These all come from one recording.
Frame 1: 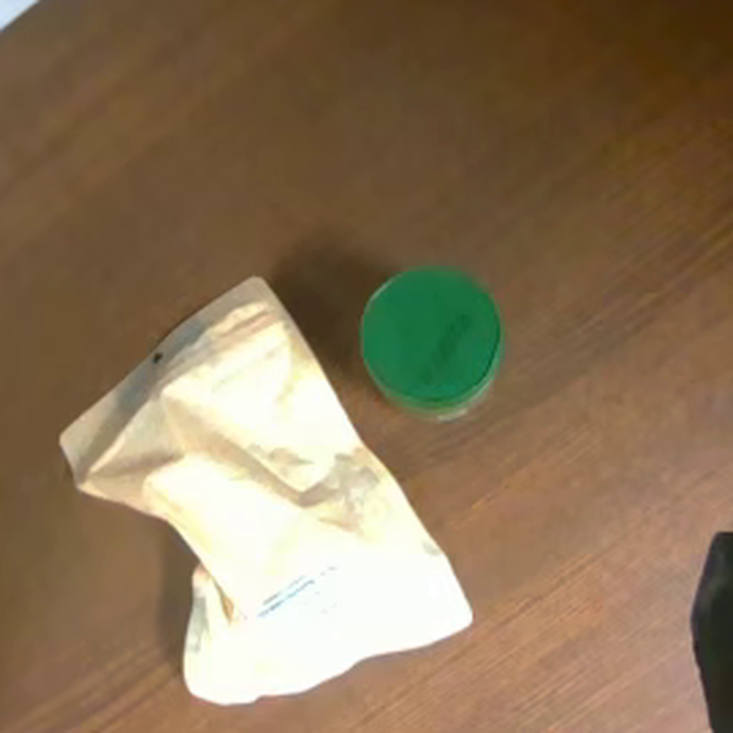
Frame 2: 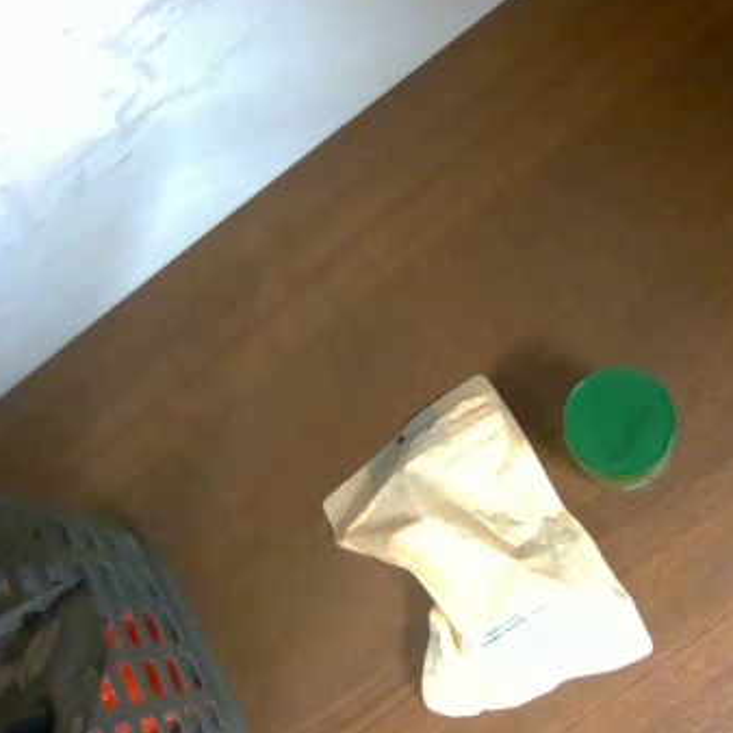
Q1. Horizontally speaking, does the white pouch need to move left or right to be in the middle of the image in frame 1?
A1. right

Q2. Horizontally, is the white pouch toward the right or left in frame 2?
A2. right

